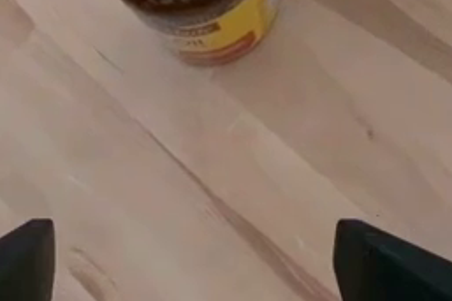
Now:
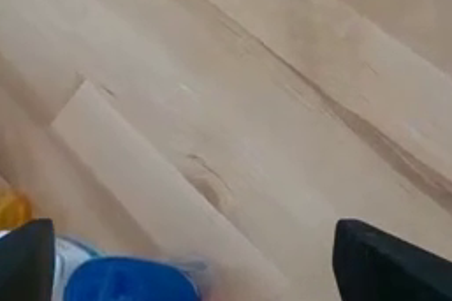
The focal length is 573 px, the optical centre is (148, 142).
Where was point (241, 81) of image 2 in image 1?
[128, 174]
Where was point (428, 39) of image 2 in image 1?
[314, 145]
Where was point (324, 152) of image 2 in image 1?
[210, 255]
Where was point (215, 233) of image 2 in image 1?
out of view
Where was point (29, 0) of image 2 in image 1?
out of view
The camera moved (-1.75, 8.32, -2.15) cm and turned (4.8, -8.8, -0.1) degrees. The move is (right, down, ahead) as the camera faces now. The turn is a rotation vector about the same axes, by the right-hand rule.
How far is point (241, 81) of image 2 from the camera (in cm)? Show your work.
Same point in image 1: (128, 174)
Lens distortion: small
Corrected for the turn = (128, 174) rotated by (-4.8, 8.8, 0.1) degrees = (216, 223)
Disparity in y = 223 - 81 = 142 px
Pixels from centre = 223 - 142 = 81 px
Depth = (focal length · move down - pixels from centre · move ahead) / disparity = (573 · 8.32 - 81 · (-2.15)) / 142 = (4767.36 - (-174.15)) / 142 = 4941.51 / 142 = 34.8 cm
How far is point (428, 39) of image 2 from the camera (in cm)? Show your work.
Same point in image 1: (314, 145)
Lens distortion: small
Corrected for the turn = (314, 145) rotated by (-4.8, 8.8, 0.1) degrees = (416, 195)
Disparity in y = 195 - 39 = 156 px
Pixels from centre = 195 - 142 = 53 px
Depth = (focal length · move down - pixels from centre · move ahead) / disparity = (573 · 8.32 - 53 · (-2.15)) / 156 = (4767.36 - (-113.95)) / 156 = 4881.31 / 156 = 31.3 cm
